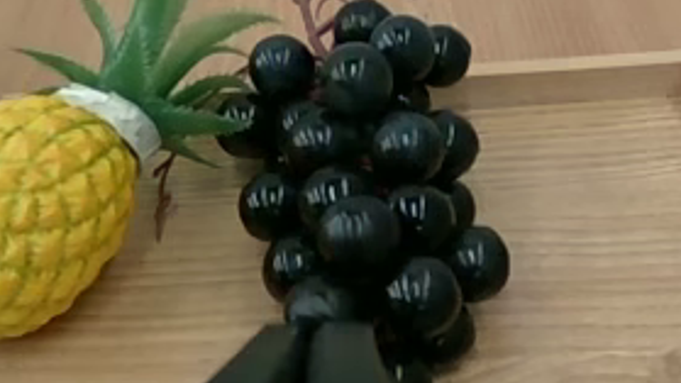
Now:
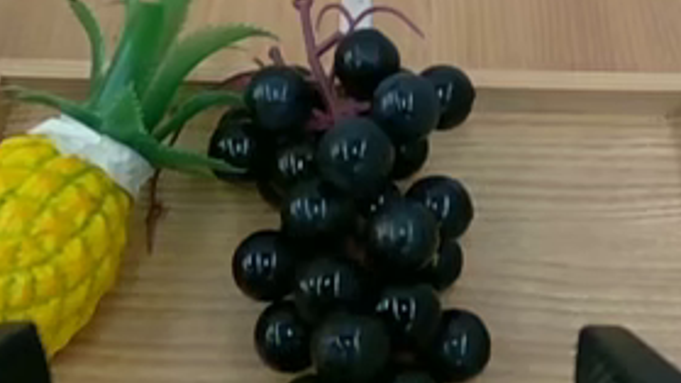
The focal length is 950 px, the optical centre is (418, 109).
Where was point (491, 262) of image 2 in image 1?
[507, 219]
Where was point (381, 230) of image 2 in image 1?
[385, 141]
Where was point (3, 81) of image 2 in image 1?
hidden
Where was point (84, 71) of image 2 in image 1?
hidden
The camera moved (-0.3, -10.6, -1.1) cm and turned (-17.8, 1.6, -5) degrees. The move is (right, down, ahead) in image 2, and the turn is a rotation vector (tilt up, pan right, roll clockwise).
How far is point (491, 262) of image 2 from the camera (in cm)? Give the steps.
Same point in image 1: (507, 219)
Lens distortion: small
Corrected for the turn = (507, 219) rotated by (17.8, -1.6, 5) degrees = (484, -72)
Disparity in y = -72 - 262 = -334 px
Pixels from centre = -72 - 109 = -181 px
Depth = (focal length * move down - pixels from centre * move ahead) / disparity = (950 * (-10.6) - (-181) * (-1.1)) / (-334) = (-10070 - 199.1) / (-334) = -10269.1 / (-334) = 30.7 cm
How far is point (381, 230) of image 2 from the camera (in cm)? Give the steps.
Same point in image 1: (385, 141)
Lens distortion: small
Corrected for the turn = (385, 141) rotated by (17.8, -1.6, 5) degrees = (367, -165)
Disparity in y = -165 - 230 = -395 px
Pixels from centre = -165 - 109 = -274 px
Depth = (focal length * move down - pixels from centre * move ahead) / disparity = (950 * (-10.6) - (-274) * (-1.1)) / (-395) = (-10070 - 301.4) / (-395) = -10371.4 / (-395) = 26.3 cm
